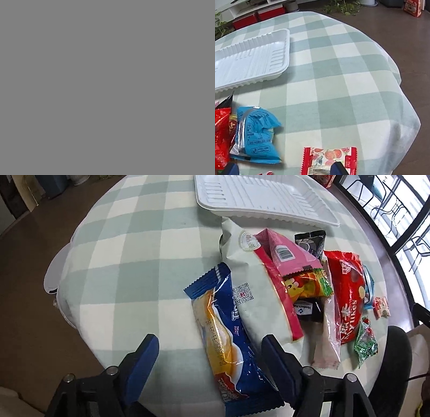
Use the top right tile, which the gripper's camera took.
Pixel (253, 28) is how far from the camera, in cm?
51 cm from the camera.
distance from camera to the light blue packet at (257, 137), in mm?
The camera is 168 mm from the light blue packet at (257, 137).
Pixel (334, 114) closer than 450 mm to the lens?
yes
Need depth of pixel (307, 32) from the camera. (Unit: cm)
About 42 cm from the camera.
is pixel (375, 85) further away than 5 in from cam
yes
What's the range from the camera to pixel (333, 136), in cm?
The depth is 20 cm.
